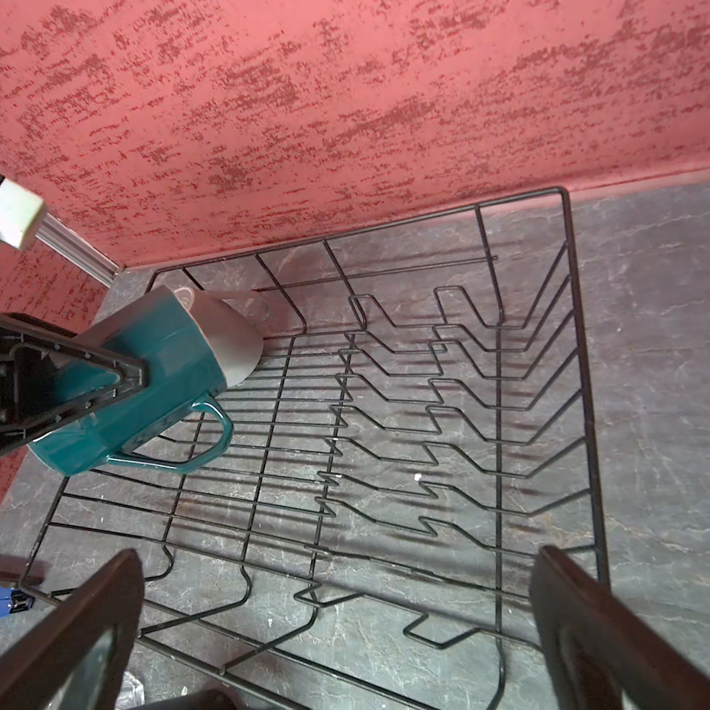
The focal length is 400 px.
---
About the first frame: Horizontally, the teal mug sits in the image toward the left.
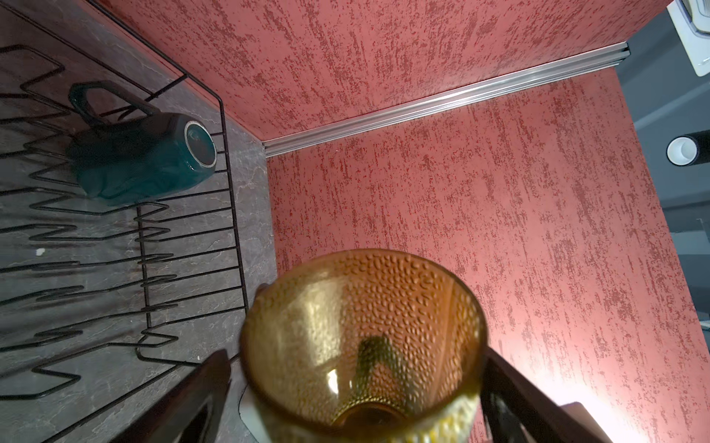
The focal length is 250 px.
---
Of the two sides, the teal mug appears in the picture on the left.
